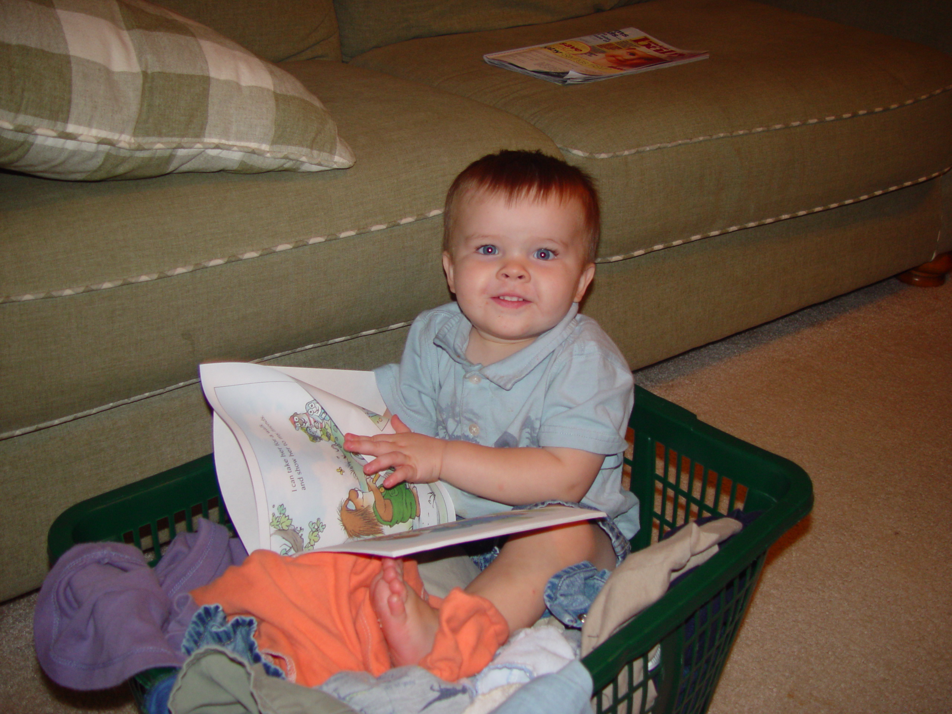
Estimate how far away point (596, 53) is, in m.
1.285
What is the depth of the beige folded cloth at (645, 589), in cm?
59.8
